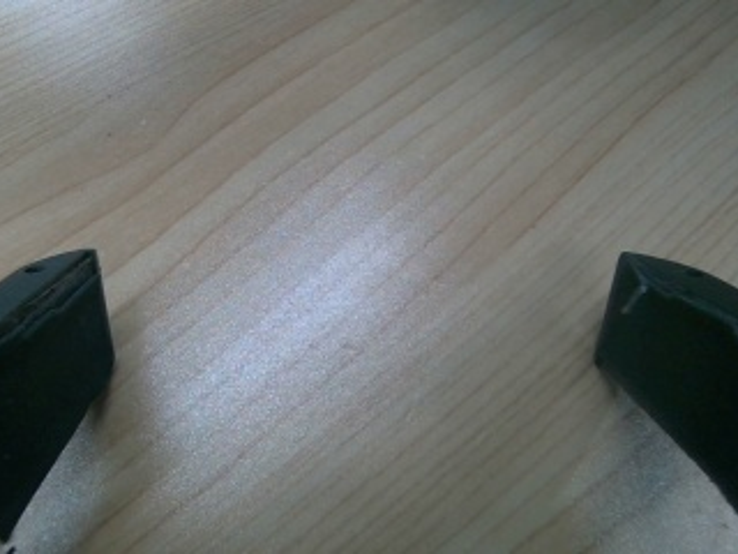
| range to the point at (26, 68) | 11.6 centimeters |
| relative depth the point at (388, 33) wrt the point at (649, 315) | 5.6 centimeters |
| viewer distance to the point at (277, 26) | 12.9 centimeters |
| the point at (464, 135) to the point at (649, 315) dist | 6.3 centimeters |
